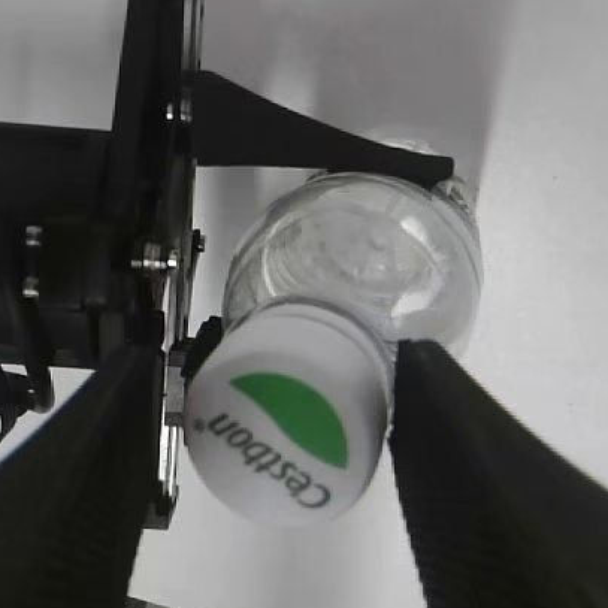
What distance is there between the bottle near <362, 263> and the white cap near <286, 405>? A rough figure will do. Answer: Estimated: 6 centimetres.
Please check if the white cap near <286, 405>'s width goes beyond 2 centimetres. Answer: Yes.
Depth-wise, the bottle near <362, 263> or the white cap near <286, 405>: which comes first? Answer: The white cap sits closer.
